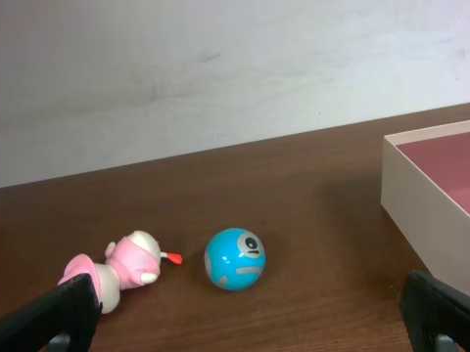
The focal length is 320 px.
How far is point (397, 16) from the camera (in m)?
0.54
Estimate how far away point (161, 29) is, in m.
0.53
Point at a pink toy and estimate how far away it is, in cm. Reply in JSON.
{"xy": [130, 269], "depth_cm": 32.1}
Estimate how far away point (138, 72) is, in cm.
55.8
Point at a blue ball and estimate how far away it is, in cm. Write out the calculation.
Pixel: (235, 249)
Opposite edges: (235, 228), (235, 289)
Apparent size = 289 - 228 = 61 px
Physical size: about 5.6 cm
Depth = focal length * physical size / apparent size = 320 * 5.6 / 61 = 29.4 cm
